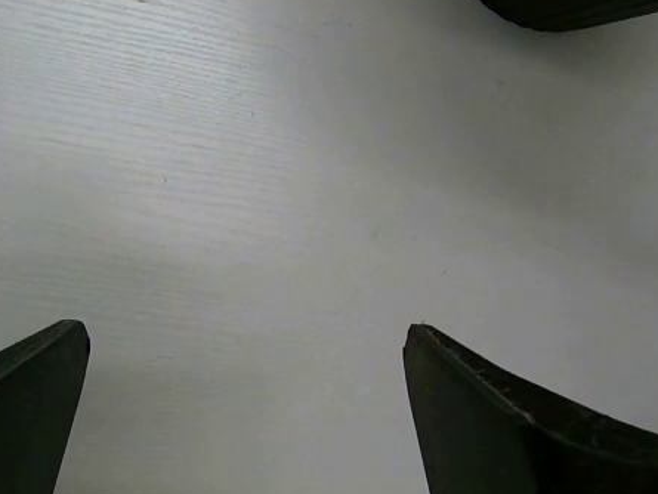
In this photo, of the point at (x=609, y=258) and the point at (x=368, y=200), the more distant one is the point at (x=609, y=258).
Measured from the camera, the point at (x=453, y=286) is 35.9cm away.
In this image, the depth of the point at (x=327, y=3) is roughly 31.1cm.
